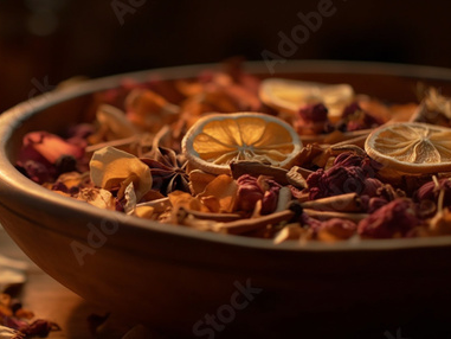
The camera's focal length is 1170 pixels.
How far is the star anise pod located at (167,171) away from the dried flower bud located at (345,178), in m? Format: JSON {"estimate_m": 0.083}
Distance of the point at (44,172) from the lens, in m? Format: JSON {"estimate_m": 0.555}
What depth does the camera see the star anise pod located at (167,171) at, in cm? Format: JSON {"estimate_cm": 52.1}
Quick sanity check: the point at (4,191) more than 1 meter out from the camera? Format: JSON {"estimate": false}
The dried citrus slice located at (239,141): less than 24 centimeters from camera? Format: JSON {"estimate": false}
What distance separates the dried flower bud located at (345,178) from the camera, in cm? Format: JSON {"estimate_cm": 48.1}
